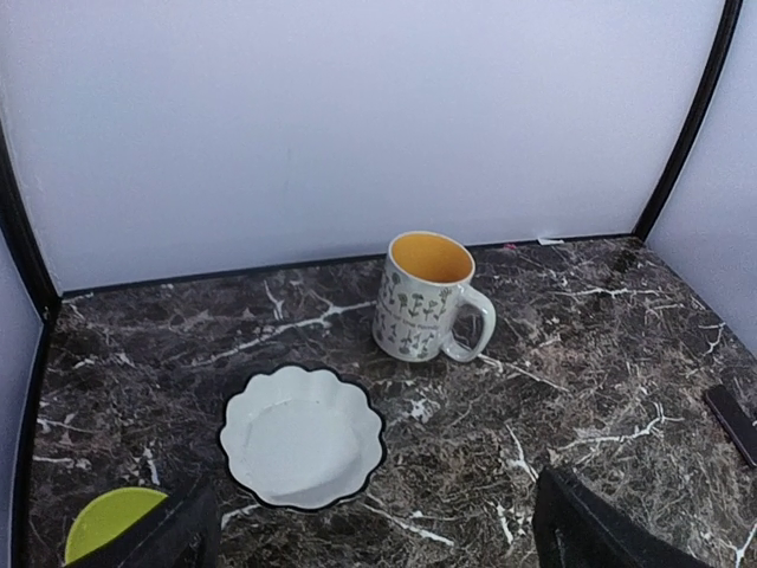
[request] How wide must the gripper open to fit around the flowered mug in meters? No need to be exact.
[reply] 0.11 metres
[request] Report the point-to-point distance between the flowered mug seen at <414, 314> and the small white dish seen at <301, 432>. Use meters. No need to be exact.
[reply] 0.15 metres
